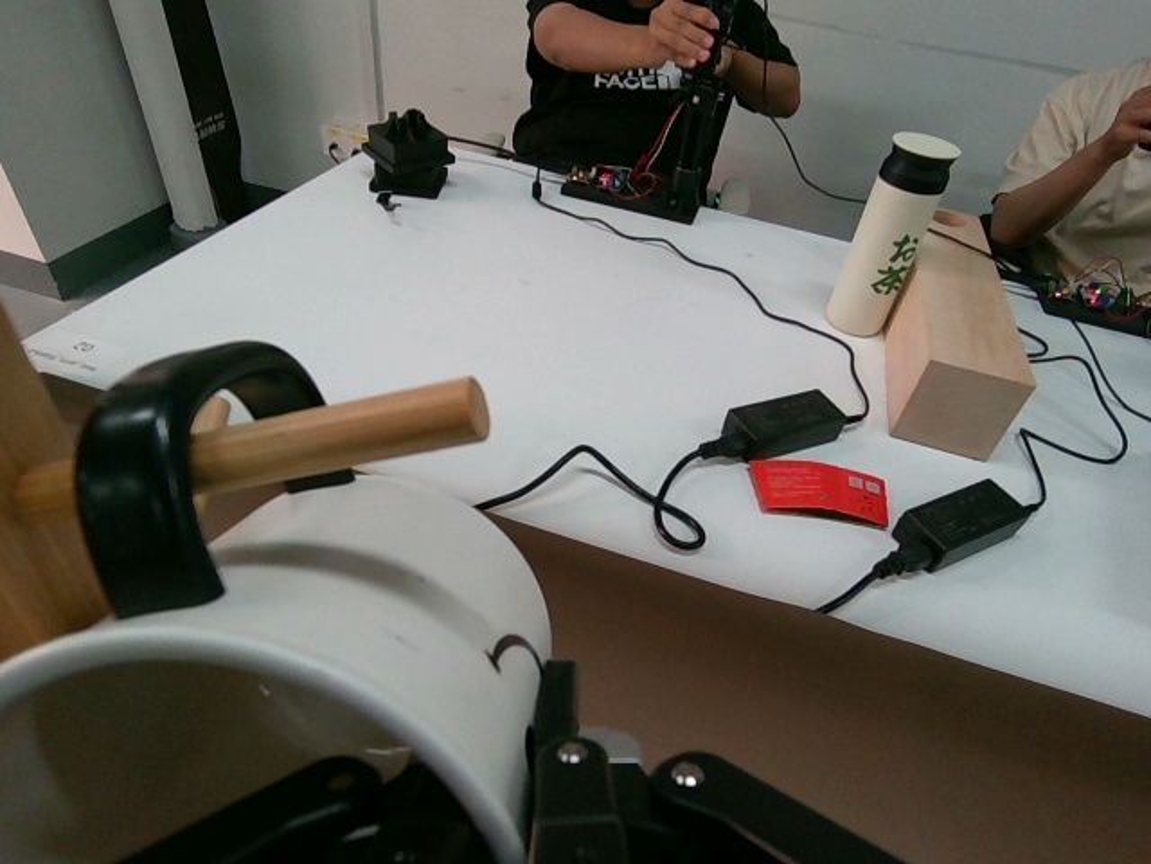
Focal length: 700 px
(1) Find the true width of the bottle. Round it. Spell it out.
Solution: seven centimetres
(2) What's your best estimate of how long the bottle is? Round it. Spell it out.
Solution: twenty-two centimetres
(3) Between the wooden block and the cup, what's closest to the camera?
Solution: the cup
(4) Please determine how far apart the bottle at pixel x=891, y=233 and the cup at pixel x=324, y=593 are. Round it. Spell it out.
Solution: seventy-six centimetres
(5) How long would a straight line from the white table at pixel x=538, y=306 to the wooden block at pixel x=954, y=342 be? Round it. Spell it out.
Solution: forty-two centimetres
